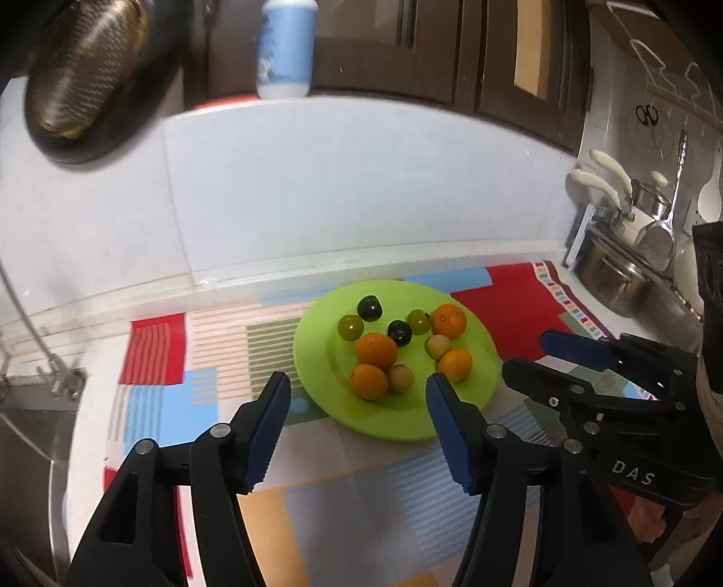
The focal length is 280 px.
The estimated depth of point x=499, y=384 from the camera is 0.268 m.
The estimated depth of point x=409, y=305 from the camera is 0.343 m.
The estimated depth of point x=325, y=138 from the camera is 0.247 m.
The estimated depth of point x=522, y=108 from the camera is 0.329 m.
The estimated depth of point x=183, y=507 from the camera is 0.146 m.
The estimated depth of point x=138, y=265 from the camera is 0.254 m.
